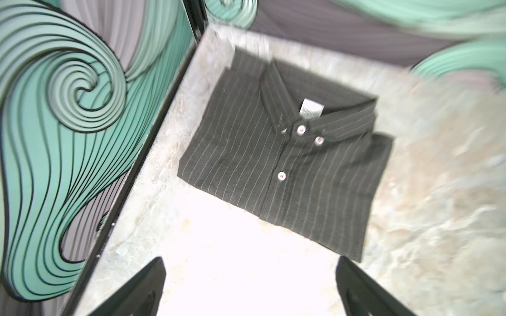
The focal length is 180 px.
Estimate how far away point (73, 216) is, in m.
0.263
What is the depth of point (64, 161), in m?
0.232
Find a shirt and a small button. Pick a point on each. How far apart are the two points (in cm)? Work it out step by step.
Shirt: pixel (297, 170), depth ~ 25.9 cm
Small button: pixel (301, 129), depth ~ 26.9 cm
Offset across the image ~ 5.8 cm
Depth offset = 26.9 - 25.9 = 1.0 cm
Distance = sqrt(offset across the image**2 + depth offset**2) = sqrt(5.8**2 + 1.0**2) = 5.9 cm
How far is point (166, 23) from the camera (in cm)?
32.7
